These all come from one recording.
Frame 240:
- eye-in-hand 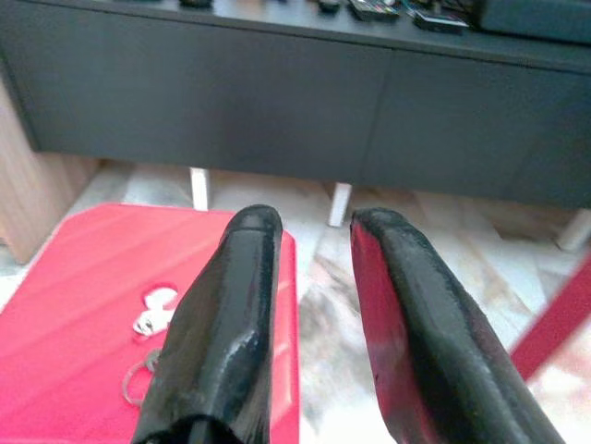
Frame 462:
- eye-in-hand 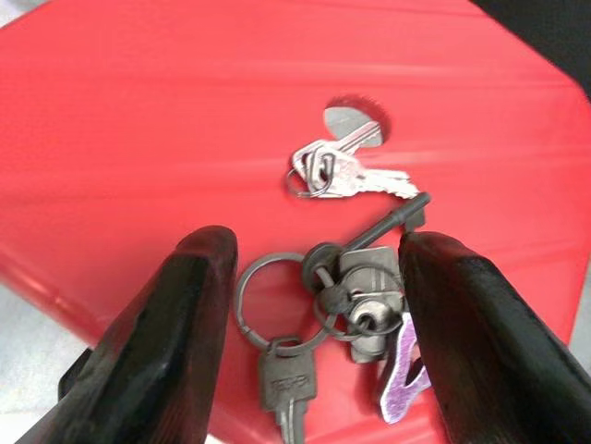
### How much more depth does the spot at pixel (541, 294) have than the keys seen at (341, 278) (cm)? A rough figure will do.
4

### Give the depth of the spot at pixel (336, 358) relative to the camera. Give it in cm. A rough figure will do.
13

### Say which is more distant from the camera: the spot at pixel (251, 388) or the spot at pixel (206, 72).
spot at pixel (206, 72)

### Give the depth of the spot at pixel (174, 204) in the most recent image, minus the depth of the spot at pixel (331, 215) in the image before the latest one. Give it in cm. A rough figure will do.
-96

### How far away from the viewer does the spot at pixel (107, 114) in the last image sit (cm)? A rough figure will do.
14

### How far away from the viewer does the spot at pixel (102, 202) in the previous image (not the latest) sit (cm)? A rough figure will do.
109

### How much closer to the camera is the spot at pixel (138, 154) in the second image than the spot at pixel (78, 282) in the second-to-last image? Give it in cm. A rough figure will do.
22

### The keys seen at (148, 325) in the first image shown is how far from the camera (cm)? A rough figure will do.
33

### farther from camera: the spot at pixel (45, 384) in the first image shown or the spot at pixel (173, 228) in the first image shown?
spot at pixel (173, 228) in the first image shown

